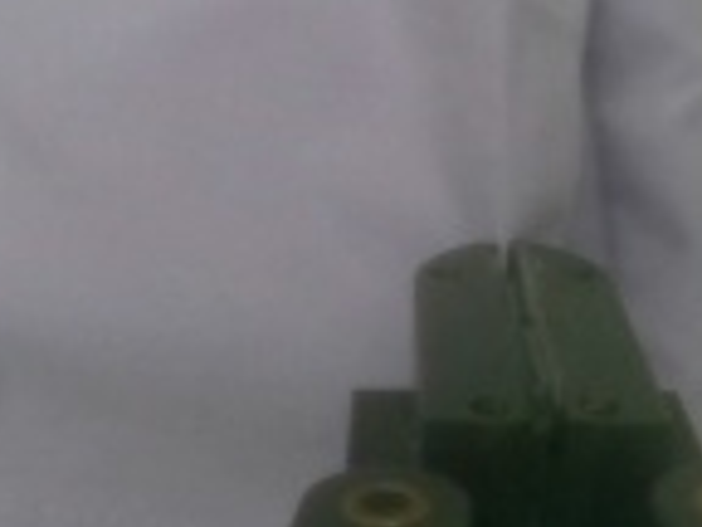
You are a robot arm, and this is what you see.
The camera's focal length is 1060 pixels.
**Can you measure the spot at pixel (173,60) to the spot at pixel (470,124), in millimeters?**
39 mm.

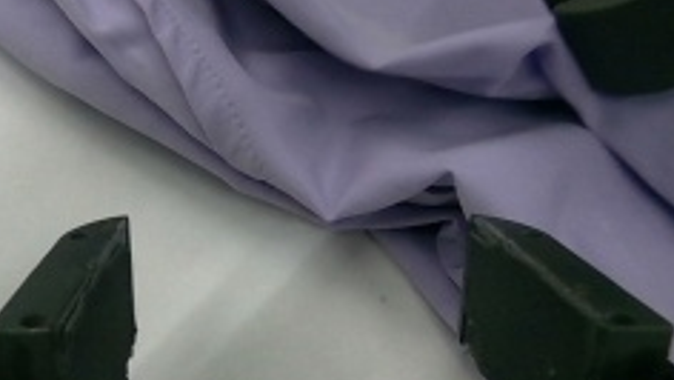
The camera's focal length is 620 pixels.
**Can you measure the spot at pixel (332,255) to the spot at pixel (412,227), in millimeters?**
19 mm.

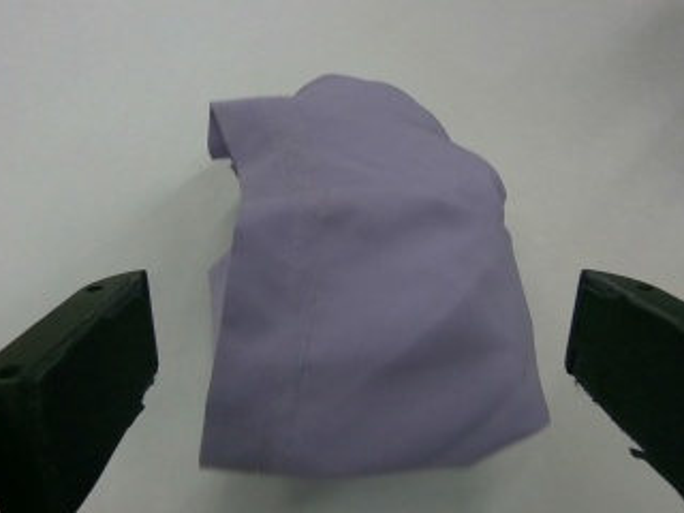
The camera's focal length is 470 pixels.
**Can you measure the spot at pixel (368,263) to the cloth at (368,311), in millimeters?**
12 mm.

